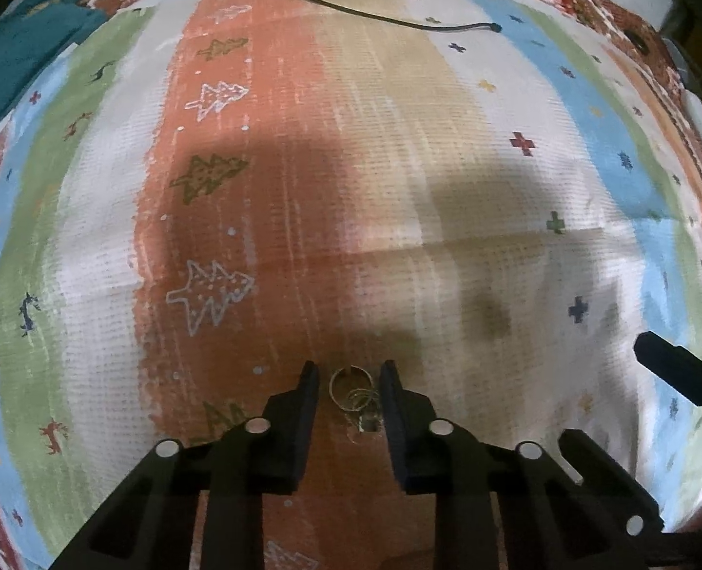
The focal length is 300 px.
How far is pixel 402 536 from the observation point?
10.5cm

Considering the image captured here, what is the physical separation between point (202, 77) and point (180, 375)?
0.636 ft

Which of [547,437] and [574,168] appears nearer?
[547,437]

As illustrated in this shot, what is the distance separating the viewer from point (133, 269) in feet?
0.40

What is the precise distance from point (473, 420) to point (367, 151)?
0.476 ft

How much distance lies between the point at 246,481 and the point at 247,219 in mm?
112

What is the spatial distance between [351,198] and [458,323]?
7.8cm

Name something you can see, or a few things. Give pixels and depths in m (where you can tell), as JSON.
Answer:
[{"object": "black cable", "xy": [392, 18]}, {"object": "patterned cloth", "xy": [343, 171], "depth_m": 0.144}]

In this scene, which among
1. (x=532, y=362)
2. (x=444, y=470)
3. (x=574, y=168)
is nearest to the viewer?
(x=444, y=470)

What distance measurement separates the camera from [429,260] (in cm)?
13.6

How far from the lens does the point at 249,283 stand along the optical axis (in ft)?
0.41

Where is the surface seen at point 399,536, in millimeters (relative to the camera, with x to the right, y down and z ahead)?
(24, 120, 105)

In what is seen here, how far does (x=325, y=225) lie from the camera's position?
0.14 m

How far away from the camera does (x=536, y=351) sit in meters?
0.13

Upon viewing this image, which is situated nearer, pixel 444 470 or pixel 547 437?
pixel 444 470

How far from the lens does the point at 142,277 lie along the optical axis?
121mm

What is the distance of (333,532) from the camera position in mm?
102

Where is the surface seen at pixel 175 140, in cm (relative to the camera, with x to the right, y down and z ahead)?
(-10.3, -8.7, 14.1)
